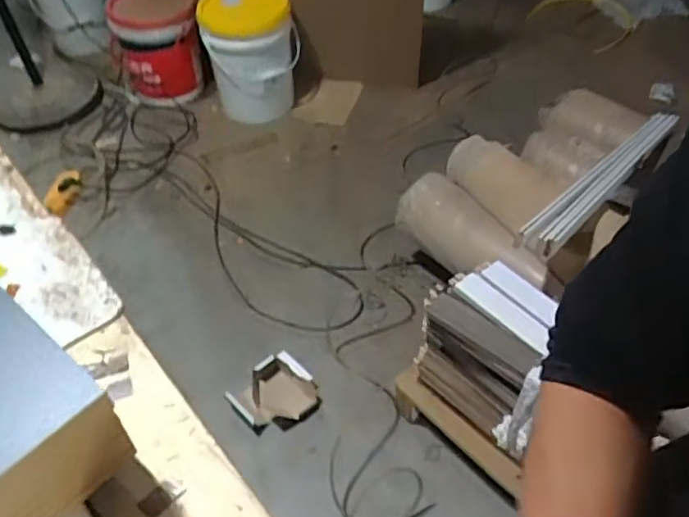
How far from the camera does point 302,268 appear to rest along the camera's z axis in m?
1.776

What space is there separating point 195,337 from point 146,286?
0.667 feet

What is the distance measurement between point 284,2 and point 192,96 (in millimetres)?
449

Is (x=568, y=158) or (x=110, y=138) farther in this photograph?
(x=110, y=138)

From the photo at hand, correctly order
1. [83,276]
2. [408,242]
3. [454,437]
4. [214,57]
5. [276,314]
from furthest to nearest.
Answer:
[214,57]
[408,242]
[276,314]
[454,437]
[83,276]

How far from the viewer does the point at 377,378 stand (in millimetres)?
1516

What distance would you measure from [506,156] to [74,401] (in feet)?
4.508

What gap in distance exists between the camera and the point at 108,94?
2.241 metres

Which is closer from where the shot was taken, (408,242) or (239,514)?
(239,514)

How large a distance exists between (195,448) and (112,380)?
0.112 metres

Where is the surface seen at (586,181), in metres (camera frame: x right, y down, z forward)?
(0.528, -0.169, 1.383)

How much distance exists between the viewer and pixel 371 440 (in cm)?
144.7

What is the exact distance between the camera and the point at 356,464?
1.440m

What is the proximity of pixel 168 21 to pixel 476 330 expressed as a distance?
150.7 centimetres

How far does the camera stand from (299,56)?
84.87 inches

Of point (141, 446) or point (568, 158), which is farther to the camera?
point (568, 158)

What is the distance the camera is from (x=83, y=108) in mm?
2095

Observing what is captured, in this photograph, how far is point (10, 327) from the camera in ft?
1.608

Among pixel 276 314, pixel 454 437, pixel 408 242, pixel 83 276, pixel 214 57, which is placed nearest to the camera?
pixel 83 276

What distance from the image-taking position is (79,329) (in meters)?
0.638

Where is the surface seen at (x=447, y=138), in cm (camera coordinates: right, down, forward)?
(36.1, -42.3, 221.2)

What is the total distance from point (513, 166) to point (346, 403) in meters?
0.740

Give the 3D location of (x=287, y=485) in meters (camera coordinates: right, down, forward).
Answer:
(-0.128, 0.511, 1.413)
